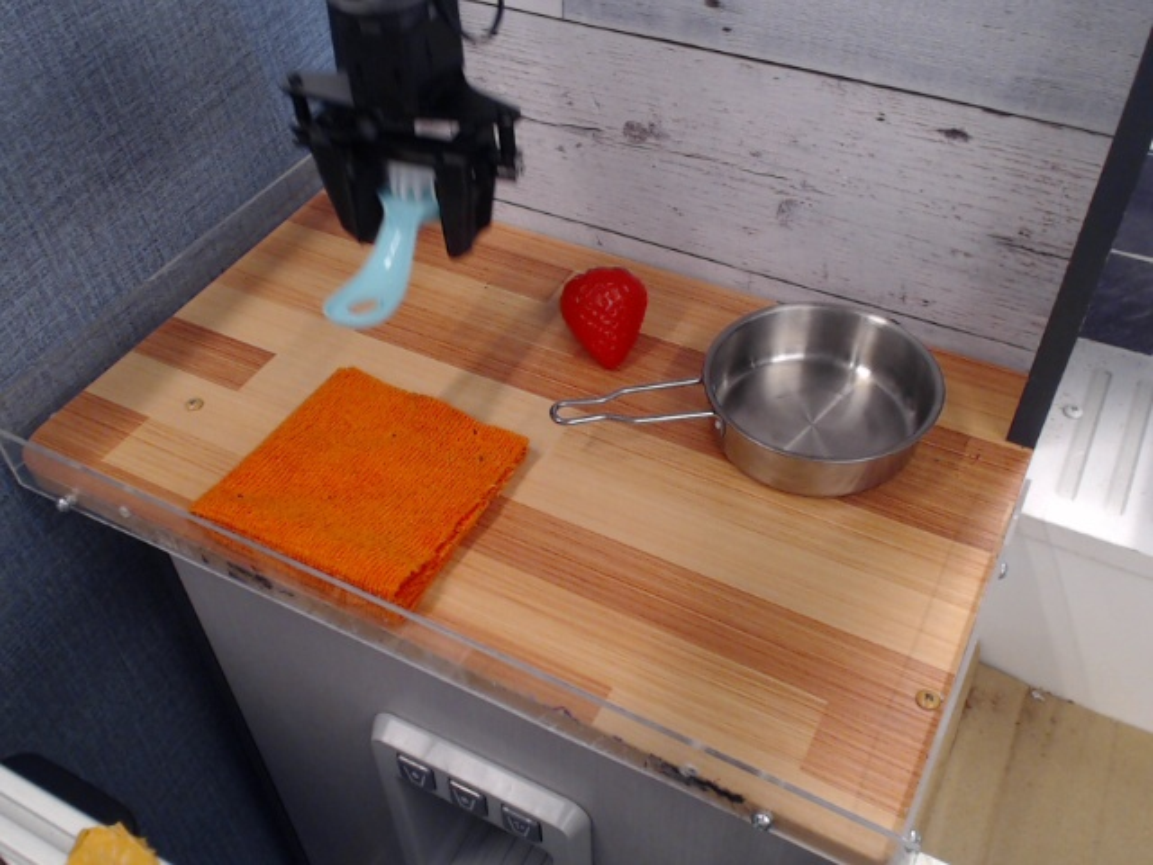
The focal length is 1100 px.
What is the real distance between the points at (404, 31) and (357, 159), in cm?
7.2
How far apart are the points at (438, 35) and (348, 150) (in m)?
0.059
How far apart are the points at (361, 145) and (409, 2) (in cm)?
7.3
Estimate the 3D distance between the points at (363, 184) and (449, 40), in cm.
7.2
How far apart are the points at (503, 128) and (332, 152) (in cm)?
7.4
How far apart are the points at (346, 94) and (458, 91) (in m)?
0.045
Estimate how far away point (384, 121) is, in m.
0.423
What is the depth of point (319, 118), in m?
0.444
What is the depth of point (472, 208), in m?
0.439
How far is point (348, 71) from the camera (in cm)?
41.6
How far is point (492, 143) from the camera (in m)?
0.441
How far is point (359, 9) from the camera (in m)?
0.385
